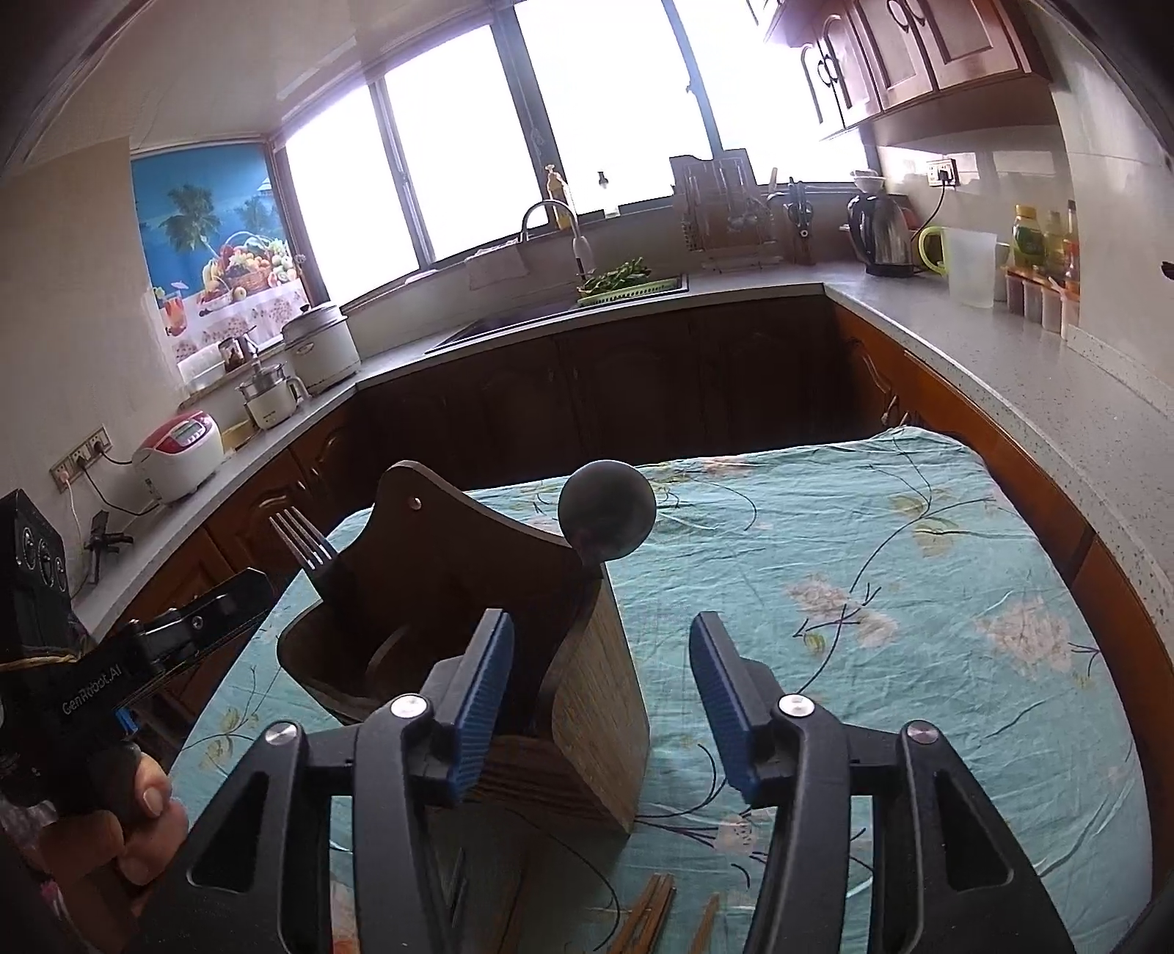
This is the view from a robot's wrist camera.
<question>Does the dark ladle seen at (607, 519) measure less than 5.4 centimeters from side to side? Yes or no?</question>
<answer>Yes</answer>
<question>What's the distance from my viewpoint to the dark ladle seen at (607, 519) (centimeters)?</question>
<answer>Maybe 16.2 centimeters.</answer>
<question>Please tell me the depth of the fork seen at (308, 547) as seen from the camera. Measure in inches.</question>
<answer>About 7.7 inches from the camera.</answer>
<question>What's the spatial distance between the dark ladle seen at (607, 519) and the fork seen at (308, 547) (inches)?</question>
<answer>Just about 6.1 inches.</answer>
